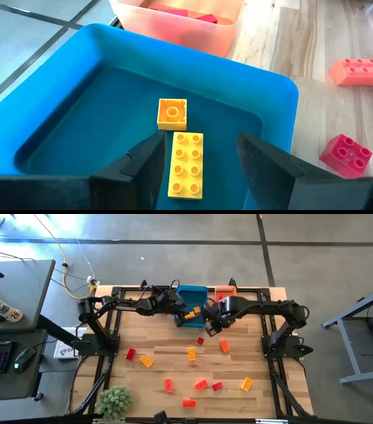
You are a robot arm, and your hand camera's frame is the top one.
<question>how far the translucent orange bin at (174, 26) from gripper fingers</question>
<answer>About 19 centimetres.</answer>
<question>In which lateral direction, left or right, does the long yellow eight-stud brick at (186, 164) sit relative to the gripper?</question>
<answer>Confirmed: left.</answer>
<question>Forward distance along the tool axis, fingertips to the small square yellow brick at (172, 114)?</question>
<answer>About 10 centimetres along the axis.</answer>
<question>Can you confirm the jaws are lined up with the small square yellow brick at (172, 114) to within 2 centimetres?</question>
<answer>no</answer>
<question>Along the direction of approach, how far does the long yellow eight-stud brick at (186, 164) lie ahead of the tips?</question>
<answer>Roughly 6 centimetres ahead of the tips.</answer>
